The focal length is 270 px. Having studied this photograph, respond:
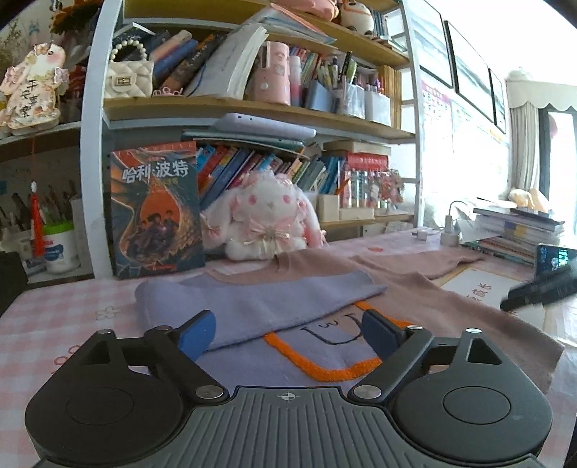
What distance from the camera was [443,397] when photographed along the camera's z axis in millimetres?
52

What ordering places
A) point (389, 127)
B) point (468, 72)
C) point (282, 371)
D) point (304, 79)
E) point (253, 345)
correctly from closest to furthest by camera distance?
point (282, 371) → point (253, 345) → point (304, 79) → point (389, 127) → point (468, 72)

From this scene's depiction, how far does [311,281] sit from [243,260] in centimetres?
17.7

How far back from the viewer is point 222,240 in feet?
1.635

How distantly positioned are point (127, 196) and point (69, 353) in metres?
0.298

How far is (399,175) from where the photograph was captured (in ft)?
2.853

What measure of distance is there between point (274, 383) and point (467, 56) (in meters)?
2.643

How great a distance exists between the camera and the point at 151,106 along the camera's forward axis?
425 mm

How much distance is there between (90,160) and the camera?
0.361 metres

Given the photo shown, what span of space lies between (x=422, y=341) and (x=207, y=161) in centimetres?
58.7

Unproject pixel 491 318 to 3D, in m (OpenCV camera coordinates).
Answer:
(0.245, 0.085, 0.250)

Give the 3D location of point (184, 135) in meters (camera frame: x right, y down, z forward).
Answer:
(-0.221, -0.239, 0.504)

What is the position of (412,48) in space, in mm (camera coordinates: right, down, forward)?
(451, -735, 704)

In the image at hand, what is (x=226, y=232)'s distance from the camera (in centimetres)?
50.0

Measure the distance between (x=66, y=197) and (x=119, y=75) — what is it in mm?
348

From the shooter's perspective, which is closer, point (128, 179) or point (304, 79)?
point (128, 179)

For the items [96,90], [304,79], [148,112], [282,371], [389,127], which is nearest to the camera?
[282,371]

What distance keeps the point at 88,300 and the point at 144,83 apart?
0.405m

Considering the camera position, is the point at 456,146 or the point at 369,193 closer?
the point at 369,193

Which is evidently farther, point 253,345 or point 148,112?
point 148,112

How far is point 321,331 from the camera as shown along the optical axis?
0.267 metres

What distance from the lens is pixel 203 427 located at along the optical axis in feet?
0.152

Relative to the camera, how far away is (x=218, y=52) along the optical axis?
484 millimetres
